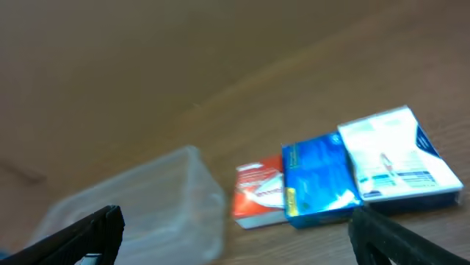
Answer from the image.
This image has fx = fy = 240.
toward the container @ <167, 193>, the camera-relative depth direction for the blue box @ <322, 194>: farther
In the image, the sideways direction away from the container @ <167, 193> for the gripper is right.
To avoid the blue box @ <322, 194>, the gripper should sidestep left.
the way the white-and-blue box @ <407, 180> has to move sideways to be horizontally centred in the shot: left.
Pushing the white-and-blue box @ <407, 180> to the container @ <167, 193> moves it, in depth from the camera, farther
